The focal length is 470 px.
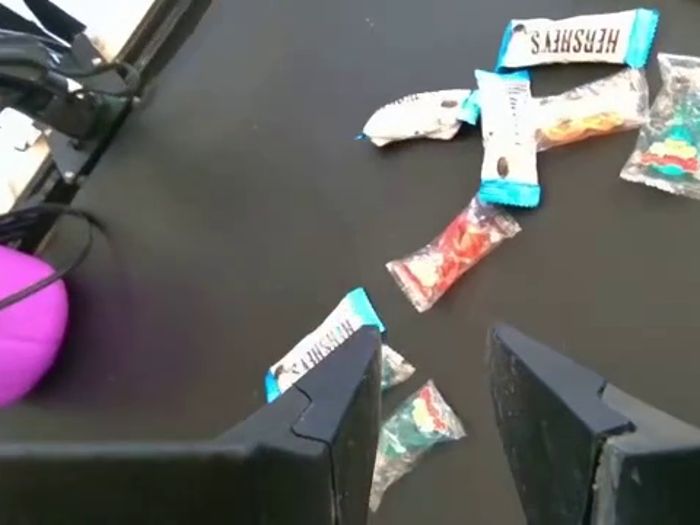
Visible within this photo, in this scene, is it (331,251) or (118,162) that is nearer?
(331,251)

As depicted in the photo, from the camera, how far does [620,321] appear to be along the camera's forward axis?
8.79 inches

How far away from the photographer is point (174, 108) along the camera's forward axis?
500 millimetres

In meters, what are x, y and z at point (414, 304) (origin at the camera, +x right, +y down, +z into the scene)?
(0.041, 0.026, 0.289)

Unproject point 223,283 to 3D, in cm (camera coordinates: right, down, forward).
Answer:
(-10.0, 1.7, 39.0)

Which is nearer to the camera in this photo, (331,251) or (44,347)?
(331,251)

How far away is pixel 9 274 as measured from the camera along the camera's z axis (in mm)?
455

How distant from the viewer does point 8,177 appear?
68.1 centimetres

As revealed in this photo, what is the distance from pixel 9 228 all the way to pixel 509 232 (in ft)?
1.812

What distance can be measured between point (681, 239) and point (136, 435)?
1.345 ft

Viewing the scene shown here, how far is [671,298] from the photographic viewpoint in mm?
213

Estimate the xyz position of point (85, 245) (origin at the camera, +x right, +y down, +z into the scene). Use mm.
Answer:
(-270, -17, 510)

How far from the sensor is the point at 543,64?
0.285 meters

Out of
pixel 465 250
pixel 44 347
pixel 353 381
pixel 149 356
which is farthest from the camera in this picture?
pixel 44 347

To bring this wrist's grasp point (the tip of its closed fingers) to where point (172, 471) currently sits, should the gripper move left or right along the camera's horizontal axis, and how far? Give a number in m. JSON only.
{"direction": "left", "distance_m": 0.034}

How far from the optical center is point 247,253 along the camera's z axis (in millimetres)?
385

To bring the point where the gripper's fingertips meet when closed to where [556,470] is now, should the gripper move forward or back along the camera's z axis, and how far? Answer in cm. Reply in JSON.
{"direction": "back", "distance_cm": 4.0}

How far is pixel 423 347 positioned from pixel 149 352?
0.255 m

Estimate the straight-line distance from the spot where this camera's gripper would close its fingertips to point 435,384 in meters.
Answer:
0.171

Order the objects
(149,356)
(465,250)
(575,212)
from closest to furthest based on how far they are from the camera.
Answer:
1. (575,212)
2. (465,250)
3. (149,356)

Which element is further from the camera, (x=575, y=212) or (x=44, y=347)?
(x=44, y=347)

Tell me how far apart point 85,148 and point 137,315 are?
0.752ft

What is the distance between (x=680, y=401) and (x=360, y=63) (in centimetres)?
31.5

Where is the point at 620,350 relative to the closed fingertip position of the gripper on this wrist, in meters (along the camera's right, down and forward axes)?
(0.112, 0.025, 0.112)

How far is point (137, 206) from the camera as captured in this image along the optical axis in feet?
1.595

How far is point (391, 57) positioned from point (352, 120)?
2.22 inches

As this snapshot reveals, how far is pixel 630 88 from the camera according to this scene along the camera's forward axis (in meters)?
0.245
